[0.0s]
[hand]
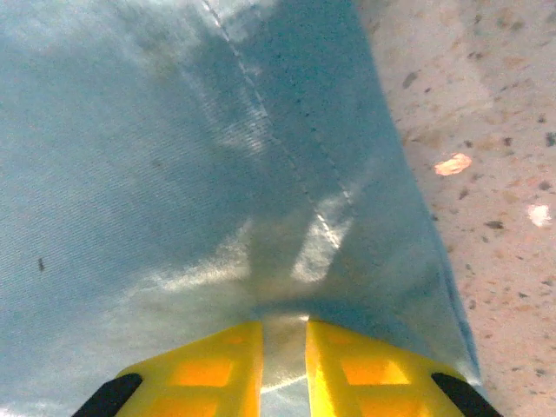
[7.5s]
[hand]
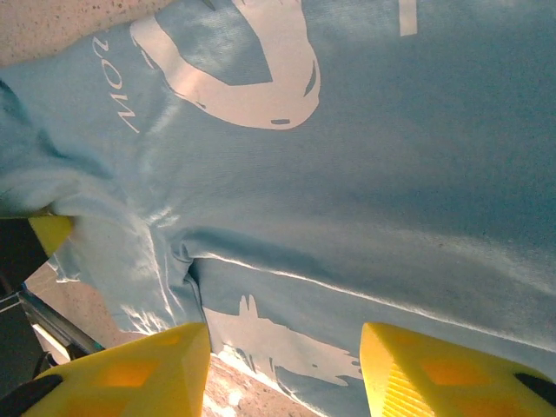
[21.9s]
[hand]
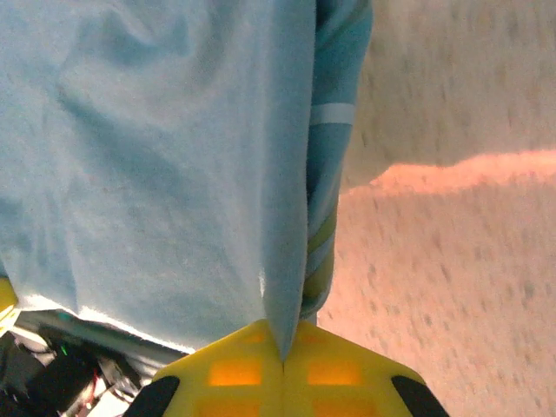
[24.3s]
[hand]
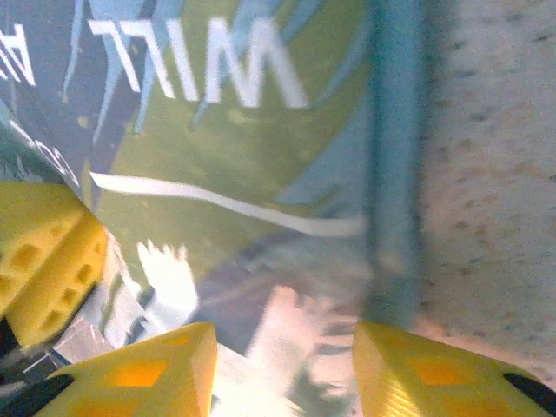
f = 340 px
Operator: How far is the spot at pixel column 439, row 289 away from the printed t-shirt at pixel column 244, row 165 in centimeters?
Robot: 6 centimetres.
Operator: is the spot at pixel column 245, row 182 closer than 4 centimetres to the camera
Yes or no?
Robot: No.
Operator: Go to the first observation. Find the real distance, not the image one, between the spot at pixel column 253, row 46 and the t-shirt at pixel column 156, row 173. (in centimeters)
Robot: 3 centimetres.
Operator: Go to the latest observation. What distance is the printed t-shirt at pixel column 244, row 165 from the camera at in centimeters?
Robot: 9 centimetres.
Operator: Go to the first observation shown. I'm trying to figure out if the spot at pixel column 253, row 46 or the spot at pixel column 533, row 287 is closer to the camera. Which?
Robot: The spot at pixel column 253, row 46.
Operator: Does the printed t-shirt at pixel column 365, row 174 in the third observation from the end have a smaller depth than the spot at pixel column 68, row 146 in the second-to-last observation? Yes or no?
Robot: Yes.
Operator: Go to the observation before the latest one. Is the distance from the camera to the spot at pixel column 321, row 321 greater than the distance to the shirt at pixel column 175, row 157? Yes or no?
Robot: Yes.
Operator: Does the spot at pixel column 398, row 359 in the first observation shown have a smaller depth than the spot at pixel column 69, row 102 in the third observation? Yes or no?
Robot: Yes.
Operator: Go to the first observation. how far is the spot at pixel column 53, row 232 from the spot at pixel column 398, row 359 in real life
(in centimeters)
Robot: 9 centimetres.
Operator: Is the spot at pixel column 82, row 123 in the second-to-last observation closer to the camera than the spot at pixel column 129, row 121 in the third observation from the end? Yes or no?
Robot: Yes.
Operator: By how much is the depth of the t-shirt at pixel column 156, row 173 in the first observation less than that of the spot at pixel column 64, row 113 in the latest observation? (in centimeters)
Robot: 5 centimetres.
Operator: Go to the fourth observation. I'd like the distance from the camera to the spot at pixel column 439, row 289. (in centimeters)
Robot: 8 centimetres.
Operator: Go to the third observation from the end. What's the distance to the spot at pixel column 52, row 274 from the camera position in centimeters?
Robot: 45 centimetres.
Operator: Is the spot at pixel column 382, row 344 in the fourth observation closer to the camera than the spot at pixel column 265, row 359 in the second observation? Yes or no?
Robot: Yes.
